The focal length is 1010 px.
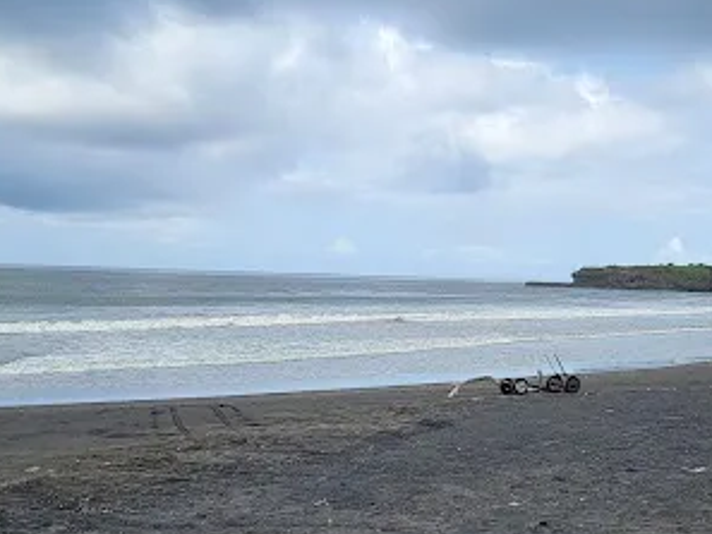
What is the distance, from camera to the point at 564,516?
7.95 meters

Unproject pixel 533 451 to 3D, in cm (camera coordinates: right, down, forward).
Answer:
(198, 207, 1101)

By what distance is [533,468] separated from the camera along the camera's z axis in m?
10.0

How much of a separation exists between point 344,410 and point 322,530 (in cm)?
747

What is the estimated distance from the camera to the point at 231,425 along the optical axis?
552 inches

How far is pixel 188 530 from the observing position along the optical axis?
26.0ft

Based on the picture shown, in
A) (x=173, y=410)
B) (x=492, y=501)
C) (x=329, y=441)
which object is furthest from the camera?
(x=173, y=410)

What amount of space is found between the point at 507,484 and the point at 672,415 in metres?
5.12

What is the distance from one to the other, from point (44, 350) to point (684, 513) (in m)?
22.5

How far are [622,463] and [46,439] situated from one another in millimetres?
7216

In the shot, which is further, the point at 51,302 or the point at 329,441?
the point at 51,302

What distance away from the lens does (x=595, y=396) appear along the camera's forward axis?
15.8 m

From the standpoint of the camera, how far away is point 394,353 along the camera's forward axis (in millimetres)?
27897

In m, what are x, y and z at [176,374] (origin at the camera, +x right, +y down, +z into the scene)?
(-3.69, 2.31, 21.91)

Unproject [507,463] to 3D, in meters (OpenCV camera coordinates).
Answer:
(1.59, 2.07, 10.36)

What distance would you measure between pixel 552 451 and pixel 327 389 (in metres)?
8.47

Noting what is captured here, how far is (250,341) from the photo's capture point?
104 ft

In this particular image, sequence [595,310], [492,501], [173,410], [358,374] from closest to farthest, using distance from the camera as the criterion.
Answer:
[492,501] < [173,410] < [358,374] < [595,310]

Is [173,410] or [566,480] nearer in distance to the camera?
[566,480]

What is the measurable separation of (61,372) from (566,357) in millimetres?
12067

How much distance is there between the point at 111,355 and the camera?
26.5 m

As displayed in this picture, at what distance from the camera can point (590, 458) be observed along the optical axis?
10.4m

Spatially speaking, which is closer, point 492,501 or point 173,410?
point 492,501
